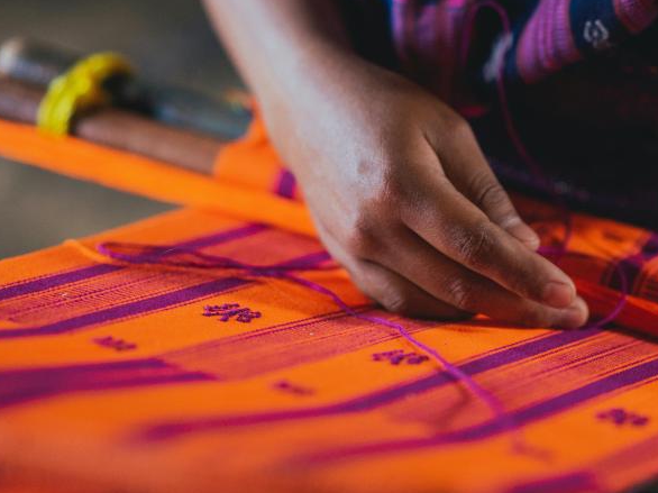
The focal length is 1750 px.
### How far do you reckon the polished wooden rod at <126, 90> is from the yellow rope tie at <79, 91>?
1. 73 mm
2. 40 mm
2.

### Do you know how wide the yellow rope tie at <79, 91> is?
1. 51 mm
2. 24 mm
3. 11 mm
2.

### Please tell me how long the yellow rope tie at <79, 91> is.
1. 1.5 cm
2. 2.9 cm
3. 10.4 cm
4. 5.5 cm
4.

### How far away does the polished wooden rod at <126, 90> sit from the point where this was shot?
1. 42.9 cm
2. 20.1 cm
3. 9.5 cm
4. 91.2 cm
4.

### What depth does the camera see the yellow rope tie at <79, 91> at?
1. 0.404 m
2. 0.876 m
2.

